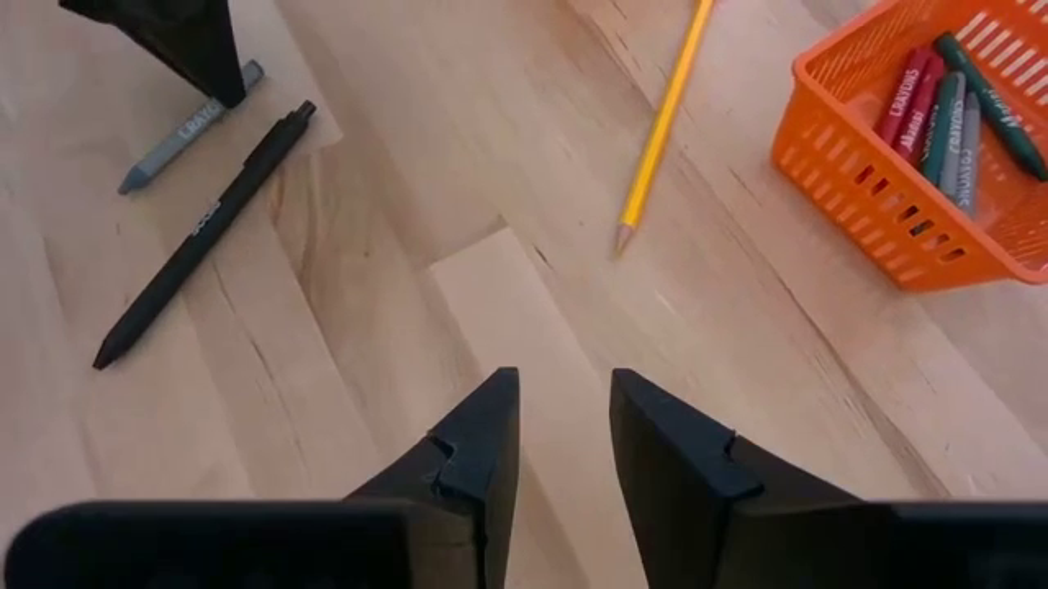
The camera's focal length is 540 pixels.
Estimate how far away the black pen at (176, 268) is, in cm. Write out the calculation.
Actual size ≈ 14.5 cm
Edges: (97, 367), (310, 102)
Size in the image = √((310 − 97)² + (367 − 102)²) = 340 px
Distance from the camera = focal length × actual size ÷ size in the image = 540 × 14.5 ÷ 340 = 23.0 cm
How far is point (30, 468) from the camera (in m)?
0.200
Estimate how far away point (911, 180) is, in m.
0.184
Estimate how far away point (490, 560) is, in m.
0.069
